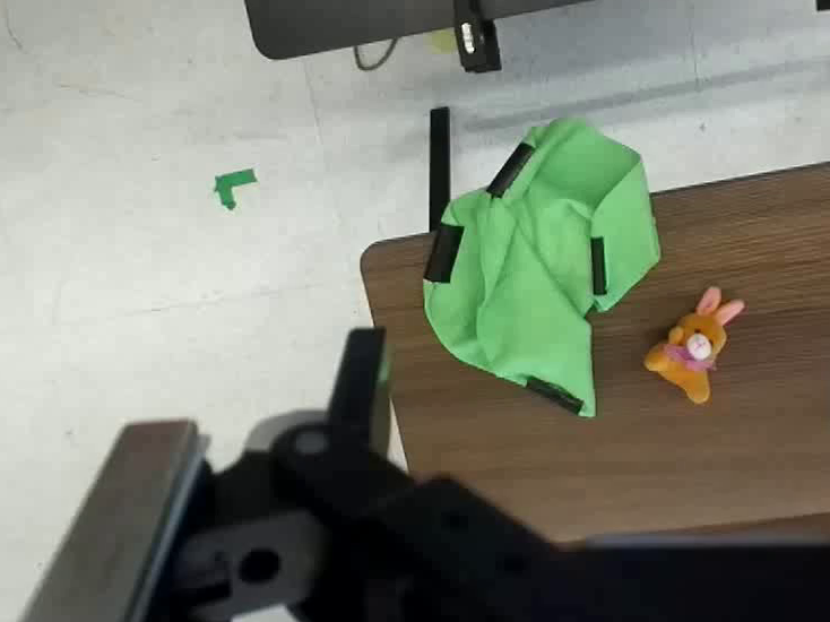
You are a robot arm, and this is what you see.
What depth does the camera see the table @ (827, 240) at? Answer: 64.3 centimetres.
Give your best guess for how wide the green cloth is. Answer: 16.4 centimetres.
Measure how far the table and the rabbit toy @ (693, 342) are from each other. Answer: 12.9 centimetres.
